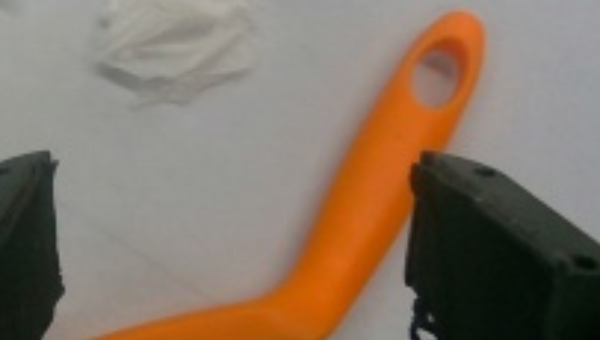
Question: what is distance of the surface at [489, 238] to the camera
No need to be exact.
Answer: 85 millimetres

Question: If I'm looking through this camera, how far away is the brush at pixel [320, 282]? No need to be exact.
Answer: 181 millimetres

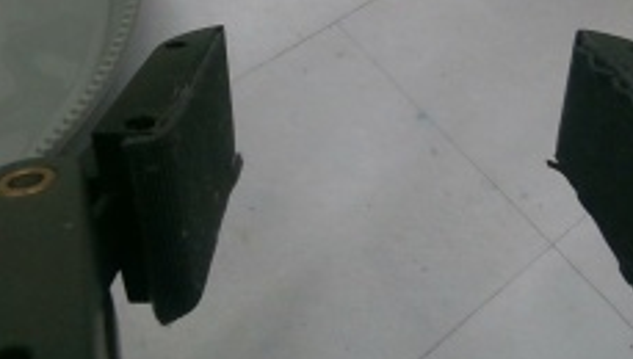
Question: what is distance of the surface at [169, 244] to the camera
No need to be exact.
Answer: 85 millimetres

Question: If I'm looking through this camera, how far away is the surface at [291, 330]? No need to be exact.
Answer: 148 millimetres

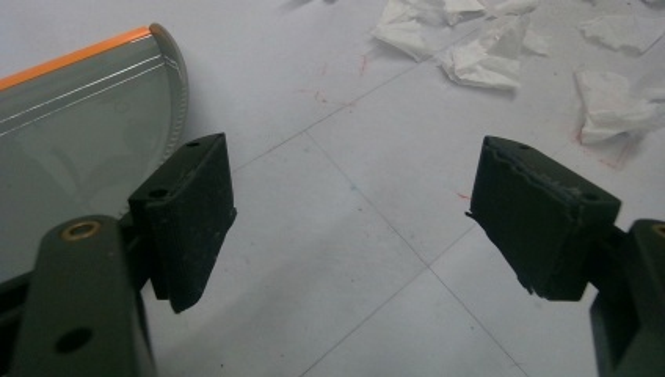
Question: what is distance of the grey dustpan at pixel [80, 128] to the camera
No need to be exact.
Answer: 179 millimetres

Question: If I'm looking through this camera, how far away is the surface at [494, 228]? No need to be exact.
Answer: 99 millimetres

